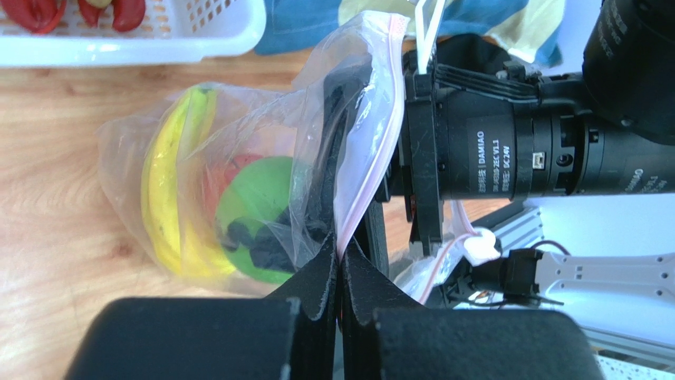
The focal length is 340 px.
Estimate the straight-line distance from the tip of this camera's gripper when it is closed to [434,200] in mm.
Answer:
45

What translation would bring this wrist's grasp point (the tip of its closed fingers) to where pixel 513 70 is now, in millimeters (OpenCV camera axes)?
(79, -75, 6)

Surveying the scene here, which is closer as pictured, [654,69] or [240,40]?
[654,69]

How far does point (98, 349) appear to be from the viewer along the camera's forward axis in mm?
31

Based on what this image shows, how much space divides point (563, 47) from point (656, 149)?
73.3 centimetres

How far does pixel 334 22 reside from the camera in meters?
0.36

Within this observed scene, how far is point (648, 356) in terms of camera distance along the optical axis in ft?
2.24

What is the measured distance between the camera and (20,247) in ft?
0.86

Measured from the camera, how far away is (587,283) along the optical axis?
438 mm

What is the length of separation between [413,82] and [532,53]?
705 millimetres

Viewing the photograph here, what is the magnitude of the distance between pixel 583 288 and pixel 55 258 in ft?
1.89

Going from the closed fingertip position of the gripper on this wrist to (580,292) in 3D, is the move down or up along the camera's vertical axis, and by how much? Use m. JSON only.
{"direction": "down", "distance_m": 0.110}

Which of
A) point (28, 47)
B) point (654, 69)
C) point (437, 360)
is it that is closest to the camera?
point (437, 360)

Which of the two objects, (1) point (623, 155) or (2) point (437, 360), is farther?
(1) point (623, 155)

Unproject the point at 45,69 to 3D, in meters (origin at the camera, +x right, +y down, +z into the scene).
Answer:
(-0.241, -0.101, 0.275)

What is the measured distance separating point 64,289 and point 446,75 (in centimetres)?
32.8

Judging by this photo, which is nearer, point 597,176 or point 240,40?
point 597,176

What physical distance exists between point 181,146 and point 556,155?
22.3 cm

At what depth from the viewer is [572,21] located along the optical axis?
0.69 meters

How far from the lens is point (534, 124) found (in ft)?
0.47

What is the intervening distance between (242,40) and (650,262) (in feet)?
1.65

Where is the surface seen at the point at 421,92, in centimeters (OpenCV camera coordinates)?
(3.3, -4.2, 14.1)

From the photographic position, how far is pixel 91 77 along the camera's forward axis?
11.56 inches

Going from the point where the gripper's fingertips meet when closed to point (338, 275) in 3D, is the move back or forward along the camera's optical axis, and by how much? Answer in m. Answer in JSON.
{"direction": "back", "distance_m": 0.047}

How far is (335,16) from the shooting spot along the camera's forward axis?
1.185ft

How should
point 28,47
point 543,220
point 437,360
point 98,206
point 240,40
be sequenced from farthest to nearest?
point 543,220 > point 98,206 > point 240,40 > point 28,47 > point 437,360

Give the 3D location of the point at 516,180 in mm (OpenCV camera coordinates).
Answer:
(77, -6, 150)
